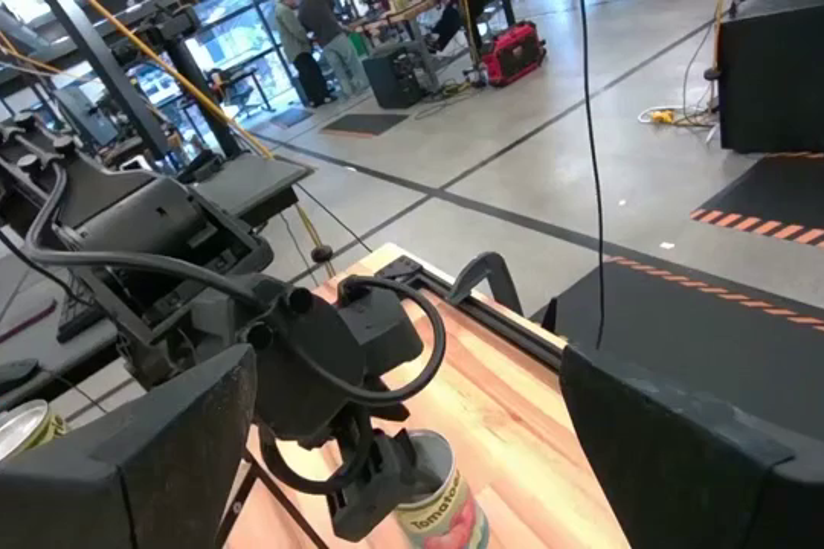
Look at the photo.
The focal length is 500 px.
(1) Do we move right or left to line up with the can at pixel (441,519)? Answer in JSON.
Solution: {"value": "right"}
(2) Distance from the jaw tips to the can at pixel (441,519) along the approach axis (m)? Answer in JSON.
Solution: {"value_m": 0.150}
